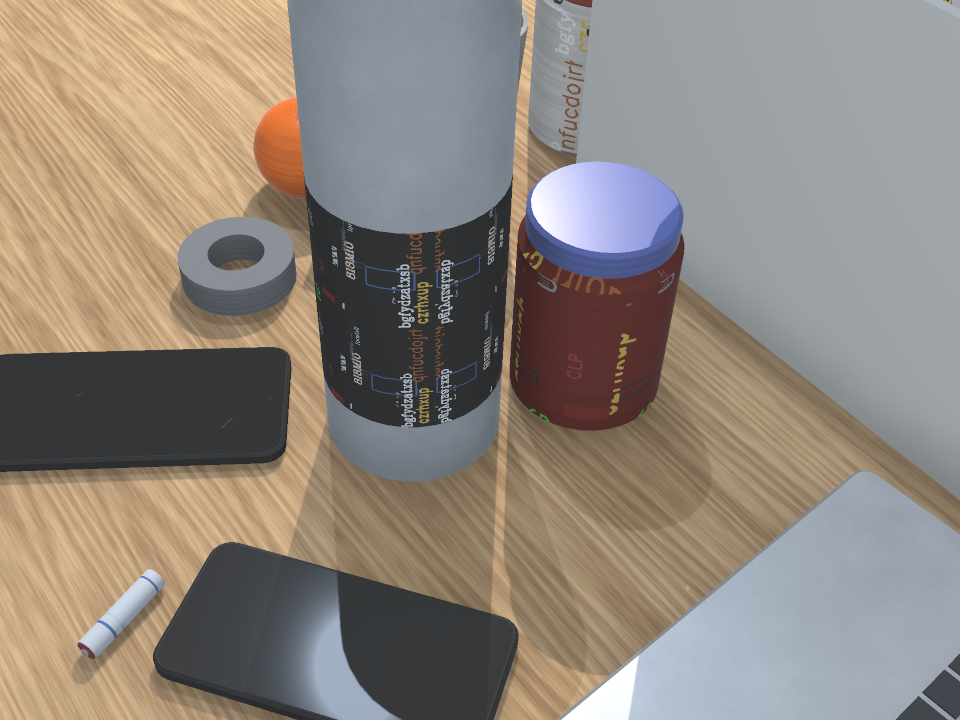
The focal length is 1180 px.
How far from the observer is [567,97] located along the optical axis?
2.414ft

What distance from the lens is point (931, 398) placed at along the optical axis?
22.19 inches

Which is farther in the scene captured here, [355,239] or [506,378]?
[506,378]

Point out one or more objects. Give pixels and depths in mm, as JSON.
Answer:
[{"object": "jar", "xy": [594, 294], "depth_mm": 529}]

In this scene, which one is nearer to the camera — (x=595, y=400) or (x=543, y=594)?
(x=543, y=594)

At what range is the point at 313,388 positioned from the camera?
61.8 centimetres

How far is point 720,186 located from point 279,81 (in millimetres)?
352

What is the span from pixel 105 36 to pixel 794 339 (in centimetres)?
55.1

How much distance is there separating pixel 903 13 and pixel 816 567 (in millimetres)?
242

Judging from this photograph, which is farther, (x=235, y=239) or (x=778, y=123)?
(x=235, y=239)

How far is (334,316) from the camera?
517mm

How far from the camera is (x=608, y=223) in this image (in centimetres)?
53.3

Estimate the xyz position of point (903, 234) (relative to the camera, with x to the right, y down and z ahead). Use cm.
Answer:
(19.3, -5.7, 53.6)

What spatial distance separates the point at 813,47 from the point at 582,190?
0.401 ft

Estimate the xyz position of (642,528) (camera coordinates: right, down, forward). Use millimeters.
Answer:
(77, 80, 559)

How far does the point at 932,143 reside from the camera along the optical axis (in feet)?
1.649

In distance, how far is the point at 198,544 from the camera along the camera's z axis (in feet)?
1.790

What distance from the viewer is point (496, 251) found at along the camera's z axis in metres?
0.500
